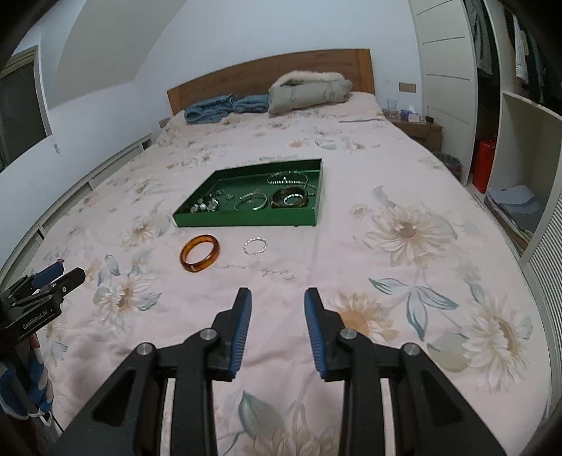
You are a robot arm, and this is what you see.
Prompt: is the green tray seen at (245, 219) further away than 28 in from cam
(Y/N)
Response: N.

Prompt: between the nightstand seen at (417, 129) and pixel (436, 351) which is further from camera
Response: The nightstand seen at (417, 129).

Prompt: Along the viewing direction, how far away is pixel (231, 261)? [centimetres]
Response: Roughly 32.6 cm.

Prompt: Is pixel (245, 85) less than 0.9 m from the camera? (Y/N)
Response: N.

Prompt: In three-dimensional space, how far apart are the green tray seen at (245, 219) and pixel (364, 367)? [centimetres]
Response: Roughly 34.0 cm.

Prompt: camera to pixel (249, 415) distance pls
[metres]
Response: Roughly 0.158 m.

